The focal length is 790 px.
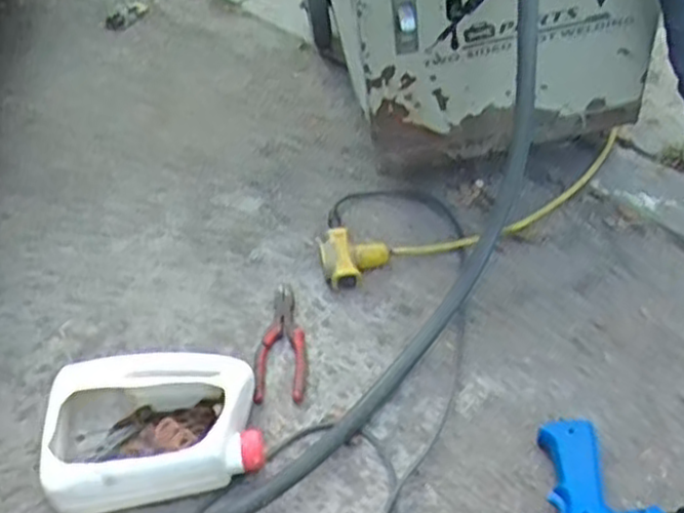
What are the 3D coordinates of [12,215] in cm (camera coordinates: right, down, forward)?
(-50.8, -6.2, 122.9)

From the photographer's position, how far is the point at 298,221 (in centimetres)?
116.3

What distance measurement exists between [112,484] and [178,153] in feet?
2.028

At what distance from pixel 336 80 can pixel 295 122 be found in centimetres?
11.1

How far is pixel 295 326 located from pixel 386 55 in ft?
1.178

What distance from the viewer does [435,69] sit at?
3.247ft

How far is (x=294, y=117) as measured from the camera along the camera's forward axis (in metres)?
1.329

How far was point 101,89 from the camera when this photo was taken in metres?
1.439

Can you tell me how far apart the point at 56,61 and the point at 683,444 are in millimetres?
1264

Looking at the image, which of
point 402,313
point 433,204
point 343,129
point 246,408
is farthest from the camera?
point 343,129

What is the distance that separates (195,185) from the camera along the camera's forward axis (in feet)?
4.075

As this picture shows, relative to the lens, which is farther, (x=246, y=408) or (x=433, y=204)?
(x=433, y=204)

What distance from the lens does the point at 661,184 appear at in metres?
1.165

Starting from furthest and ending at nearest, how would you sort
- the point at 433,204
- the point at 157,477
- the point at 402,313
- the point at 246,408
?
1. the point at 433,204
2. the point at 402,313
3. the point at 246,408
4. the point at 157,477

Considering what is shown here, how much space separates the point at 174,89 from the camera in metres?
1.414

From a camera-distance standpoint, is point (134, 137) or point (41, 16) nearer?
point (134, 137)

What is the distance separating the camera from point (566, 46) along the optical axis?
998mm

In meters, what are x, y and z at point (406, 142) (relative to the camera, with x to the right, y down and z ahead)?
(0.087, -0.154, 1.068)

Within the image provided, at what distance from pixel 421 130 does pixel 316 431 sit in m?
0.417

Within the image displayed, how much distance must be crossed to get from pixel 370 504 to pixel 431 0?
0.569m

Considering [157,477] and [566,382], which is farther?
[566,382]

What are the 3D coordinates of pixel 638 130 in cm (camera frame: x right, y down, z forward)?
(46.5, -19.7, 123.9)

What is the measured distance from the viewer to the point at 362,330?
40.75 inches
